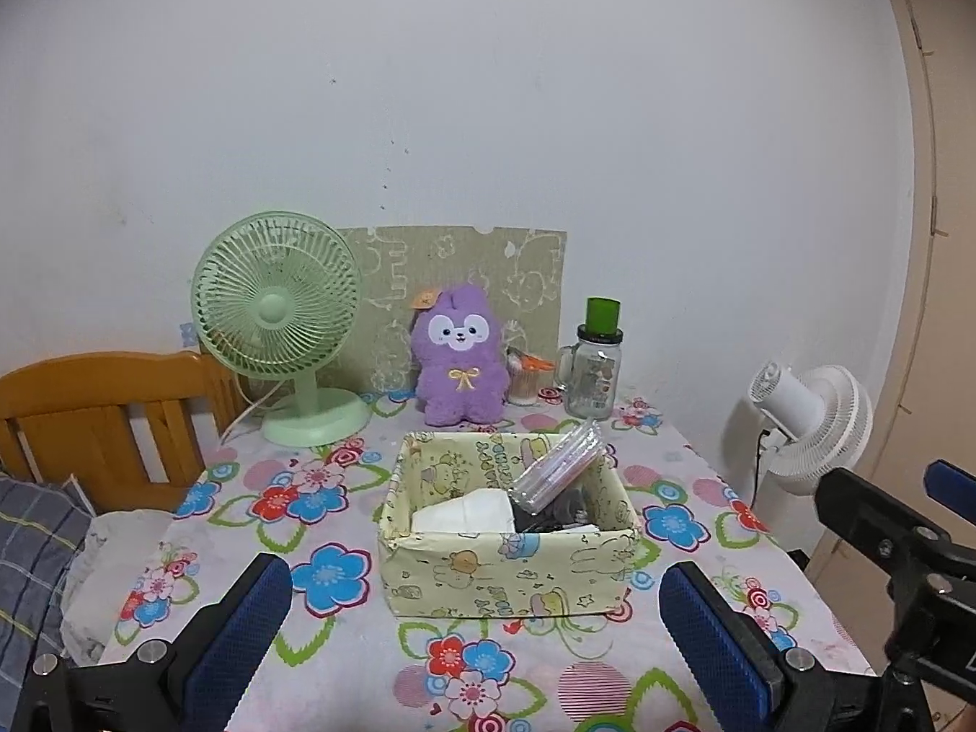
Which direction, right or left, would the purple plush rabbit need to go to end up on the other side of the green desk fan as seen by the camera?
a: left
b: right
a
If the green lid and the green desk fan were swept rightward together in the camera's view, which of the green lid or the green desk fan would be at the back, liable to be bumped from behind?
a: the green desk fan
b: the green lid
a
